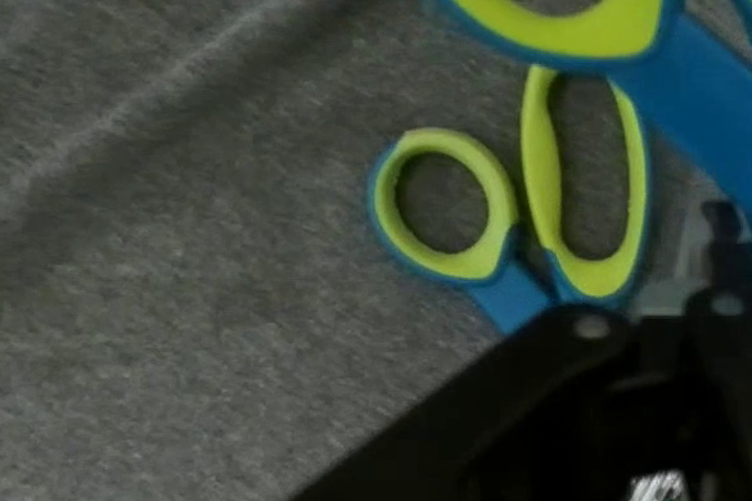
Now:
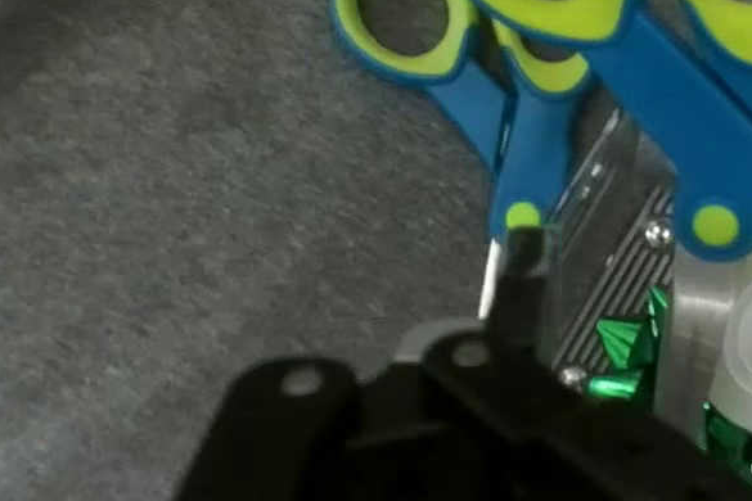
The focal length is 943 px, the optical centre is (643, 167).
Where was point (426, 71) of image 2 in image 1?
[465, 275]
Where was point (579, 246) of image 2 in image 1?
hidden
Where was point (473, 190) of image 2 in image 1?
hidden
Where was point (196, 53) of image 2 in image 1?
[228, 243]
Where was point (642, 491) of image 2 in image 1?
on the gripper
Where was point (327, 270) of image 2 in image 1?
hidden
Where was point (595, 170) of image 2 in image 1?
hidden
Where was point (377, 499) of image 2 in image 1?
on the gripper
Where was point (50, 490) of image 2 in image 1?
out of view
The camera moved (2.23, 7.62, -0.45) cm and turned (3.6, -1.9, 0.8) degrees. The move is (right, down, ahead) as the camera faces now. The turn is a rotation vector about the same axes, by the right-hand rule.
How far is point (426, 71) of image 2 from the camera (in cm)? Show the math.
In image 1: (465, 275)
Lens distortion: small
With the camera's turn undone = (465, 275) rotated by (-3.6, 1.9, -0.8) degrees = (498, 337)
Shift in y = 337 - 71 = 266 px
Pixels from centre = 337 - 167 = 170 px
Depth = (focal length * move down - pixels from centre * move ahead) / shift = (943 * 7.62 - 170 * (-0.45)) / 266 = (7185.66 - (-76.5)) / 266 = 7262.16 / 266 = 27.3 cm
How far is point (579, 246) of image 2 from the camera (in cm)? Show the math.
In image 1: hidden, so can't triangulate
Estimated depth ≈ 28.0 cm
